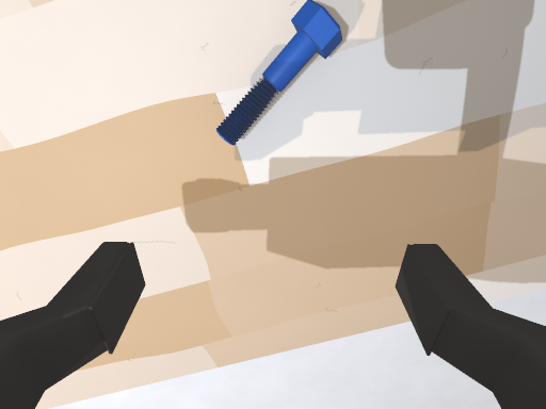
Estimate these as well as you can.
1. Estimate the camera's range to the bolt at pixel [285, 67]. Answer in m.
0.107 meters, roughly.
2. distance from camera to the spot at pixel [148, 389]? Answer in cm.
Estimated at 20.4 centimeters.
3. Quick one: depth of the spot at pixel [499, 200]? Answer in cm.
Depth: 15.3 centimeters.
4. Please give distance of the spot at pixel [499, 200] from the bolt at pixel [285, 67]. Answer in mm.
Roughly 128 millimeters.
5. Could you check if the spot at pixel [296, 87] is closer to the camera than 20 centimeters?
Yep.
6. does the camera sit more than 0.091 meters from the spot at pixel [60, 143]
Yep.
